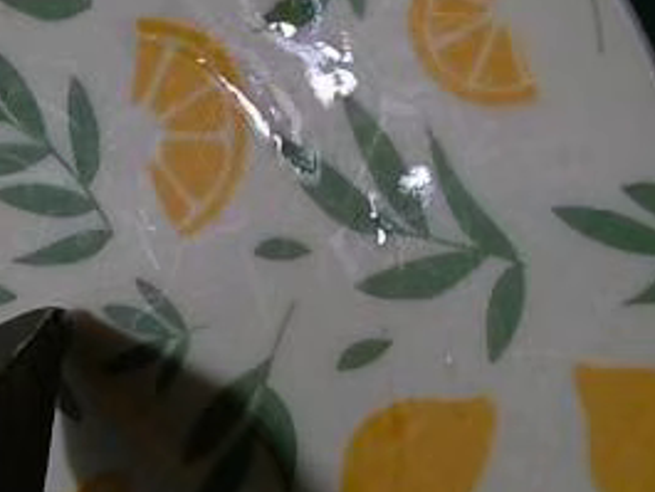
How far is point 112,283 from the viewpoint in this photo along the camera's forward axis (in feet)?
0.367

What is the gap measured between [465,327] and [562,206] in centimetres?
1.5

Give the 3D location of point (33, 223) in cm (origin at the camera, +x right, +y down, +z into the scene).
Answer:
(-3.5, -0.3, 11.6)

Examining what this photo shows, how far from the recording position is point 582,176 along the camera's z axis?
0.299 feet

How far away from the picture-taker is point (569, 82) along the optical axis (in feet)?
0.302

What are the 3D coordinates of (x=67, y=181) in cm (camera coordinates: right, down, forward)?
(-3.0, -0.8, 11.5)

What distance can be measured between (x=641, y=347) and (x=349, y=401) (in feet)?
0.095

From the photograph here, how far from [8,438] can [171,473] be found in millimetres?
20

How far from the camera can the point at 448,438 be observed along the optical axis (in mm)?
97

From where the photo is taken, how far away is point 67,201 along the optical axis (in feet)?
0.377

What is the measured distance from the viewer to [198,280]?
10.9 centimetres

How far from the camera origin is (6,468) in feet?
0.308

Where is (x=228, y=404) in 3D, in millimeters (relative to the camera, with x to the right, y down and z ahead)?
(-11, 17, 106)

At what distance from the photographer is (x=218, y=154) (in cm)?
10.9

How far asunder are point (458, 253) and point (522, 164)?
0.034 ft

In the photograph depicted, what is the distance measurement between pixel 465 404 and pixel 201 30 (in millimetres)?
49

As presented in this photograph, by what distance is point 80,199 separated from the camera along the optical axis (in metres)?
0.114

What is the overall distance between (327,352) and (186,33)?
1.52 inches
